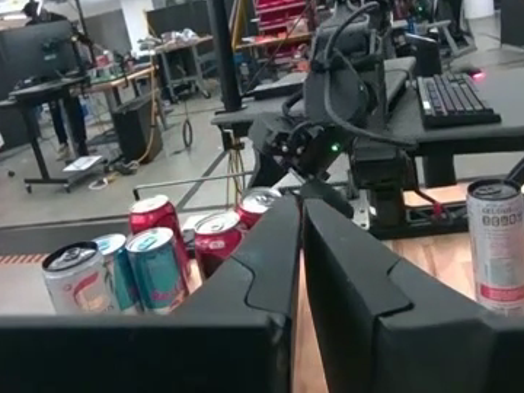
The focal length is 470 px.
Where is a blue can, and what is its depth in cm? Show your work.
Position in the image: (152, 246)
Opposite edges: (134, 277), (177, 266)
Size in pixels = sqrt((177 - 134)^2 + (277 - 266)^2) = 44 px
Physical size: about 4.7 cm
Distance = focal length * physical size / size in pixels = 470 * 4.7 / 44 = 50.2 cm
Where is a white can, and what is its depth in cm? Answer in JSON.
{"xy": [494, 195], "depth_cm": 50.6}
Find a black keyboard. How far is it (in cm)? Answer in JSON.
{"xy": [454, 108], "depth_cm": 106.5}
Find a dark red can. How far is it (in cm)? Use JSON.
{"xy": [155, 213], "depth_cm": 62.9}
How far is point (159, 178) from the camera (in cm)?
402.6
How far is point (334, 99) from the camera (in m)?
0.480
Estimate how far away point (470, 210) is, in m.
0.519
